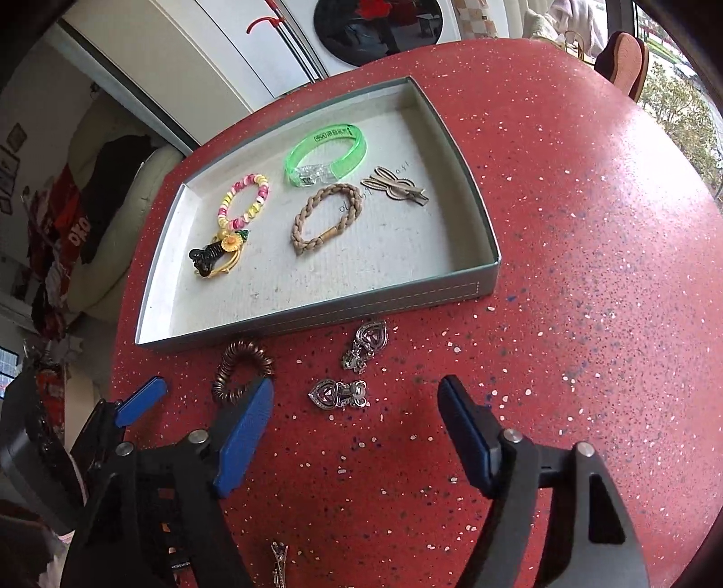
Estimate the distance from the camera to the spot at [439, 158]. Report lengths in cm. The range from the camera to the spot at [439, 158] is 17.4 cm.
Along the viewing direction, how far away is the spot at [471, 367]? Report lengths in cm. The spot at [471, 367] appears at a camera distance of 13.1 cm.
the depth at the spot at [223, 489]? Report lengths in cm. From where the picture was taken, the spot at [223, 489] is about 5.9 cm away.
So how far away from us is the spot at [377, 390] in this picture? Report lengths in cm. From the lens, the spot at [377, 390] is about 14.5 cm away.
